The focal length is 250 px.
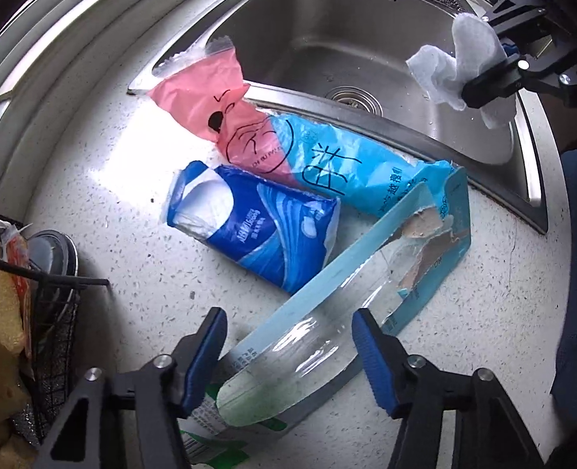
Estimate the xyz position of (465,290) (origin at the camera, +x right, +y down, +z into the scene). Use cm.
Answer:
(11.0, 3.4, 12.6)

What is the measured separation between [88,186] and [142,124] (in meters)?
0.082

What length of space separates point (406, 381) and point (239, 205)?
0.368ft

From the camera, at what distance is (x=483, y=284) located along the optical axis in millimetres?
128

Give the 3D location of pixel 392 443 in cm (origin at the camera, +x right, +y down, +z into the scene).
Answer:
(6.4, 12.5, 10.3)

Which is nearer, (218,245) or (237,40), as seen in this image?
(218,245)

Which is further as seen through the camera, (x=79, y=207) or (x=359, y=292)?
(x=79, y=207)

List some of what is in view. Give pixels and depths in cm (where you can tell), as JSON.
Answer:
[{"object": "speckled countertop", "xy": [128, 184], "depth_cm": 18.4}, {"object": "blue tissue packet", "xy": [255, 233], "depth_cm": 12.9}, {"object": "clear blister pack", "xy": [325, 332]}, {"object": "pink-and-blue plastic bag", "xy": [284, 142], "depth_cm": 14.7}]

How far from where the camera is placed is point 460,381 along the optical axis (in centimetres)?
5.7

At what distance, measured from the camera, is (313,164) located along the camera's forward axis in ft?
0.473

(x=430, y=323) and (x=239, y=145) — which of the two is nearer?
(x=430, y=323)

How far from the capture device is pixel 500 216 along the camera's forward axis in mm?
140

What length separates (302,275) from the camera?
0.126 m

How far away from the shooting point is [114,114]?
0.211m

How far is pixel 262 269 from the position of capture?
0.128 meters

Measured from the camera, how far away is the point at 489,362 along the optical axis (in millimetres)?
112

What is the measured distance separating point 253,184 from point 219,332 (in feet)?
0.262
